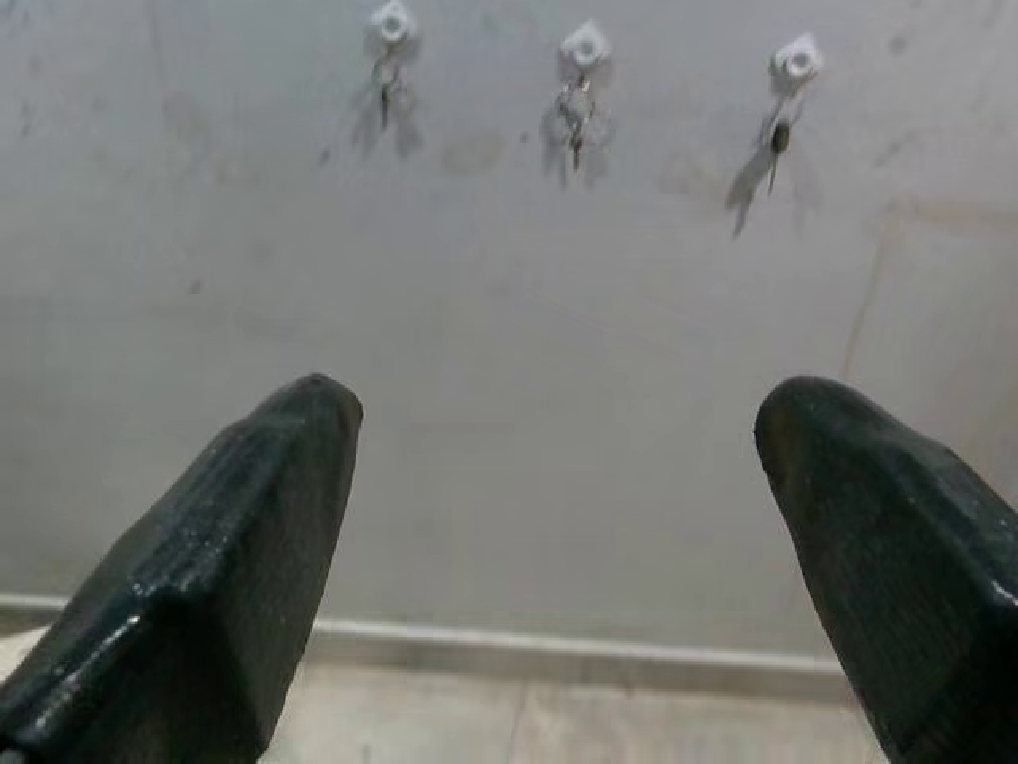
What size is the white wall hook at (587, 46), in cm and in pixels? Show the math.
Physical size ≈ 4.6 cm
Endpoints: (569, 61), (603, 35)
Size in pixels = sqrt((603 - 569)^2 + (61 - 35)^2) = 43 px
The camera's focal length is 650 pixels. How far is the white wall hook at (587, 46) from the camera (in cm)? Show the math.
Depth = focal length * physical size / size in pixels = 650 * 4.6 / 43 = 69.5 cm
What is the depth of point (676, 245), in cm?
80.7
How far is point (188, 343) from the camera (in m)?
0.898
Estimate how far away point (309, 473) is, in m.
0.079
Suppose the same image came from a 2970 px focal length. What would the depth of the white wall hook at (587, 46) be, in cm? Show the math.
Depth = focal length * physical size / size in pixels = 2970 * 4.6 / 43 = 317.7 cm
